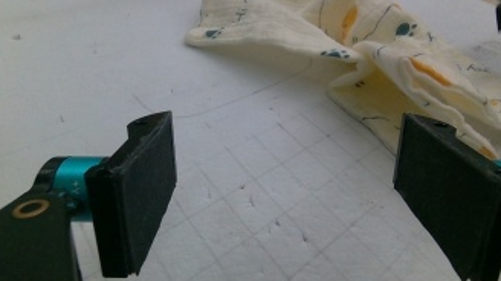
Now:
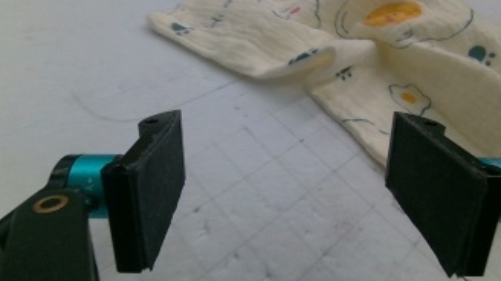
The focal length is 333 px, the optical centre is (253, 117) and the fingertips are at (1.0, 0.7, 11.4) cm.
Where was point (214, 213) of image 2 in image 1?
[257, 190]
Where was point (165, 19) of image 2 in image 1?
[199, 32]
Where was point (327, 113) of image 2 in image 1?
[348, 113]
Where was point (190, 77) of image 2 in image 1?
[229, 83]
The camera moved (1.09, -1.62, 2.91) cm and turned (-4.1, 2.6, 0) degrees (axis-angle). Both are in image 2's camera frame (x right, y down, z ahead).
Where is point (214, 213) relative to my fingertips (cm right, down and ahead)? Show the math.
Match in image 1: (257, 190)
Lens distortion: small
Corrected for the turn = (257, 190) rotated by (4.1, -2.6, 0) degrees = (242, 165)
Parallax in y = 165 - 213 = -48 px
Pixels from centre = 165 - 117 = 48 px
Depth = (focal length * move down - pixels from centre * move ahead) / parallax = (333 * (-1.62) - 48 * 2.91) / (-48) = (-539.46 - 139.68) / (-48) = -679.14 / (-48) = 14.1 cm
Right of the camera = (x - centre x) * depth / focal length = (214 - 253) * 14.1 / 333 = -1.7 cm
Down from the camera = (y - centre y) * depth / focal length = (213 - 117) * 14.1 / 333 = 4.1 cm
From the fingertips = (right, down, depth) - fingertips = (-1.7, 4.1, 14.1) - (1.0, 0.7, 11.4) = (-2.7, 3.4, 2.7) cm
Between the fingers? no
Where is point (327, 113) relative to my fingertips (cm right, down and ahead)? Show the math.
Match in image 1: (348, 113)
Lens distortion: small
Corrected for the turn = (348, 113) rotated by (4.1, -2.6, 0) degrees = (332, 89)
Parallax in y = 89 - 113 = -24 px
Pixels from centre = 89 - 117 = -28 px
Depth = (focal length * move down - pixels from centre * move ahead) / parallax = (333 * (-1.62) - (-28) * 2.91) / (-24) = (-539.46 - (-81.48)) / (-24) = -457.98 / (-24) = 19.1 cm
Right of the camera = (x - centre x) * depth / focal length = (327 - 253) * 19.1 / 333 = 4.2 cm
Down from the camera = (y - centre y) * depth / focal length = (113 - 117) * 19.1 / 333 = -0.2 cm
From the fingertips = (right, down, depth) - fingertips = (4.2, -0.2, 19.1) - (1.0, 0.7, 11.4) = (3.2, -0.9, 7.7) cm
Between the fingers? no
